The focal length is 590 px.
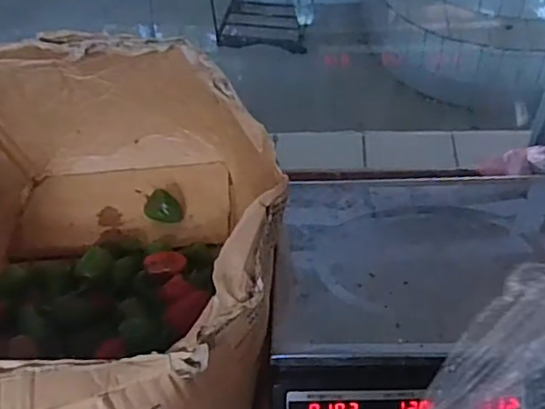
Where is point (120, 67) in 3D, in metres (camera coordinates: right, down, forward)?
(-0.188, -0.170, 0.756)

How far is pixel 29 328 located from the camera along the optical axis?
670 millimetres

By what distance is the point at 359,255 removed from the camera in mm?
638

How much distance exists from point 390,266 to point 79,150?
50.6 centimetres

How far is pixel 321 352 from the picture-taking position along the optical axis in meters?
0.577

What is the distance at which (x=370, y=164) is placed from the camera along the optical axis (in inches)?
51.76

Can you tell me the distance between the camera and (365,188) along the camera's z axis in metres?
0.697

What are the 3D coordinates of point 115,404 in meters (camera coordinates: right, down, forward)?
(-0.121, 0.155, 0.457)

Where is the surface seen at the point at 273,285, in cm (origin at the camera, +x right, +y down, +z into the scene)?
(0.1, 8.6, 62.4)

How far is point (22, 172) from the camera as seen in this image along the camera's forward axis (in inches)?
34.55

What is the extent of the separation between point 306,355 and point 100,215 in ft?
1.284

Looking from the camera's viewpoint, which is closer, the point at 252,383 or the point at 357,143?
the point at 252,383

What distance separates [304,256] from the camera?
0.638 m

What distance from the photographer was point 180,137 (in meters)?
0.844

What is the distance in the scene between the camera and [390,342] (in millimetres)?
577

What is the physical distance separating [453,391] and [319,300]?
0.264 m

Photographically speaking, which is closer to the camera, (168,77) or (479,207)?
(479,207)

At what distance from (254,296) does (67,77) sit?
42.4 centimetres

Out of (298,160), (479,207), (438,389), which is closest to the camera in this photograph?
(438,389)

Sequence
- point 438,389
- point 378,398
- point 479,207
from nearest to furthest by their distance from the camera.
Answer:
1. point 438,389
2. point 378,398
3. point 479,207

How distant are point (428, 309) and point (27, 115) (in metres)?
0.575

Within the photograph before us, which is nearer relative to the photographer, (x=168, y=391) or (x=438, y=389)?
(x=438, y=389)

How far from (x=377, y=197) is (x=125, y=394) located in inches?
14.29
